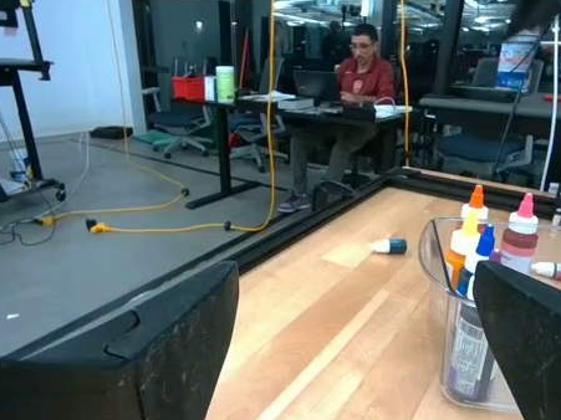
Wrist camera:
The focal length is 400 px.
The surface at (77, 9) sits four hundred forty-three centimetres from the camera.
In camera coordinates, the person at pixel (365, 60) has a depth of two hundred thirty-seven centimetres.
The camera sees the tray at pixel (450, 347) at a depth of twenty-nine centimetres.
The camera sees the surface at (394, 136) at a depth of two hundred thirty centimetres.
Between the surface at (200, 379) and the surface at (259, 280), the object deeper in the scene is the surface at (259, 280).
